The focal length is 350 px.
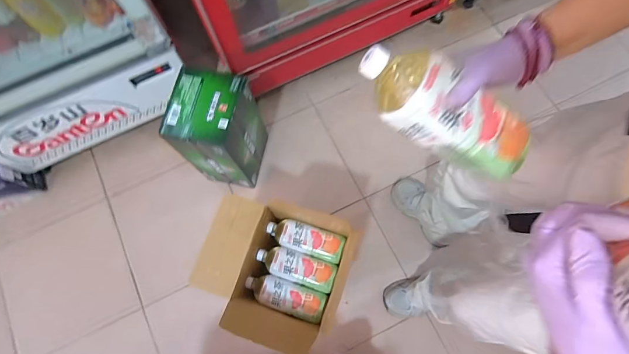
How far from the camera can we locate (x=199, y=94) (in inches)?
35.37

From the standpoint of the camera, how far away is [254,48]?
3.563 feet

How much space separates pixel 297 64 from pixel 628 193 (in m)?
1.000

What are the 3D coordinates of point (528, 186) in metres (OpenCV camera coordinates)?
(0.371, 0.017, 0.603)

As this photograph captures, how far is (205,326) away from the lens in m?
1.127

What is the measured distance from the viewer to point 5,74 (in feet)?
3.315

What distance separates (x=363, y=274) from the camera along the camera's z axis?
3.759ft

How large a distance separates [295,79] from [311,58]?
0.315ft

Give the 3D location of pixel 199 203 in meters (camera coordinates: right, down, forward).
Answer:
(-0.406, 0.093, 1.244)

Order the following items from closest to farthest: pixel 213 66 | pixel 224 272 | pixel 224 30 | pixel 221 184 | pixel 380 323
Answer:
pixel 224 272 → pixel 224 30 → pixel 380 323 → pixel 221 184 → pixel 213 66

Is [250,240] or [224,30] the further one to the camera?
[224,30]

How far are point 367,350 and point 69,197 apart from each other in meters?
1.186

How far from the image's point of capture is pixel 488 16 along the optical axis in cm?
137.1

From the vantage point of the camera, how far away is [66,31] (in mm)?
1028

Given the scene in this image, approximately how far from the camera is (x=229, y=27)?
1.016 metres

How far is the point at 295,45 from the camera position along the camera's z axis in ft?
3.742

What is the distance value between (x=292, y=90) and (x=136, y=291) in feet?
2.885

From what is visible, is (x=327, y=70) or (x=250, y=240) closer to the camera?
(x=250, y=240)

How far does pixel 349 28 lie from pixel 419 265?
2.683 feet

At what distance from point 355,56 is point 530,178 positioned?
84.5 cm

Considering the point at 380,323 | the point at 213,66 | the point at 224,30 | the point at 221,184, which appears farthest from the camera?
the point at 213,66

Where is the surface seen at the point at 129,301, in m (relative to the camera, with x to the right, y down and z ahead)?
(-0.612, 0.412, 1.166)
